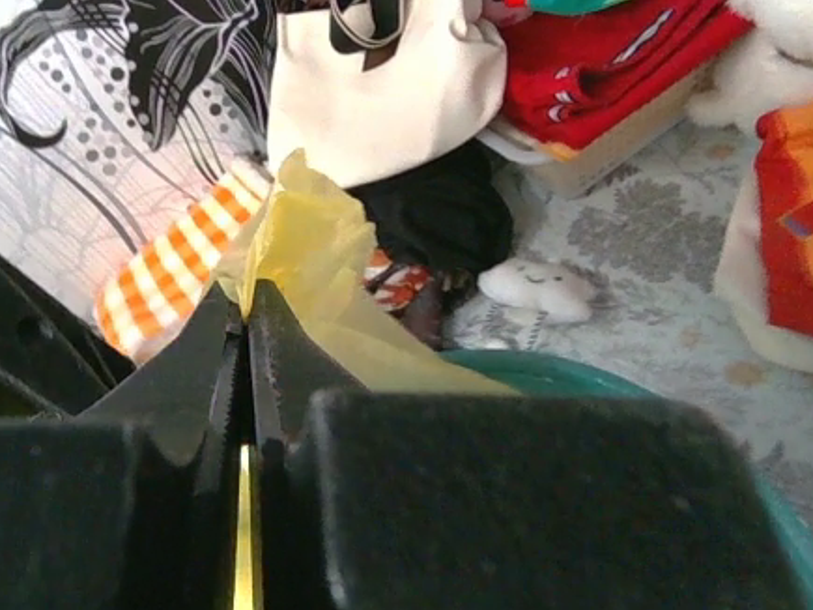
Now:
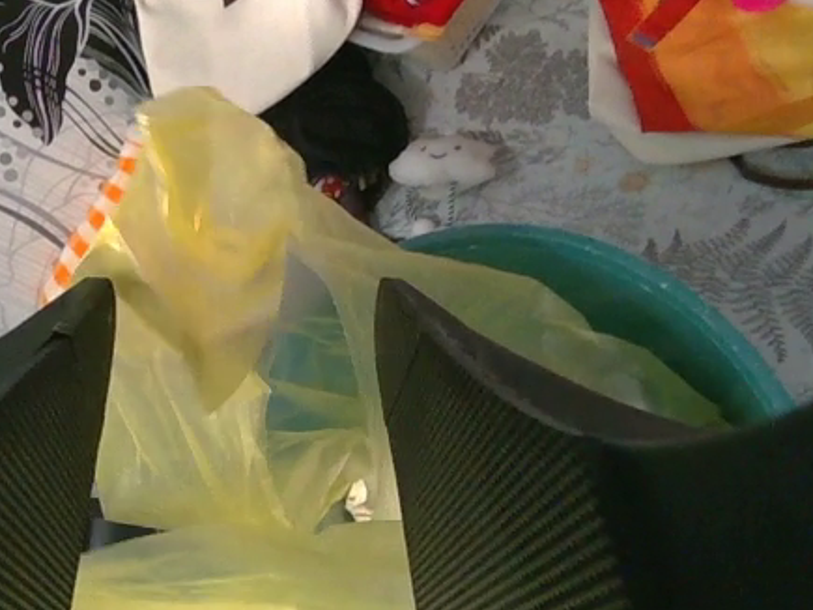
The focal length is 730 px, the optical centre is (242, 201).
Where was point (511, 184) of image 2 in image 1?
[604, 333]
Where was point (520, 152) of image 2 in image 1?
[624, 303]
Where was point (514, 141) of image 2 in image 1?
[621, 290]
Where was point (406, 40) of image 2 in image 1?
[536, 154]
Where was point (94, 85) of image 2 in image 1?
[214, 109]
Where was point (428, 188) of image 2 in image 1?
[515, 309]
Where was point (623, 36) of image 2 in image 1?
[774, 216]
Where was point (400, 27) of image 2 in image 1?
[534, 139]
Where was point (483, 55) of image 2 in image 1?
[612, 193]
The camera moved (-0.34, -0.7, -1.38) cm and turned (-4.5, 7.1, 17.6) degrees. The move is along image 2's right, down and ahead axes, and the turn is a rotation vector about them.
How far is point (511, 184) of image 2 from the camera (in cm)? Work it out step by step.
Match in image 1: (604, 333)
Lens distortion: small
Without the rotation = (604, 333) rotated by (4.5, -7.1, -17.6) degrees = (510, 175)
Disparity in y = 175 - 184 = -9 px, too small to triangulate
Estimated depth ~ 63.7 cm
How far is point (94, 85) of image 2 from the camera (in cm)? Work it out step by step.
Match in image 1: (214, 109)
Lens distortion: small
Without the rotation = (214, 109) rotated by (4.5, -7.1, -17.6) degrees = (87, 76)
Disparity in y = 76 - 85 = -9 px, too small to triangulate
Estimated depth ~ 83.5 cm
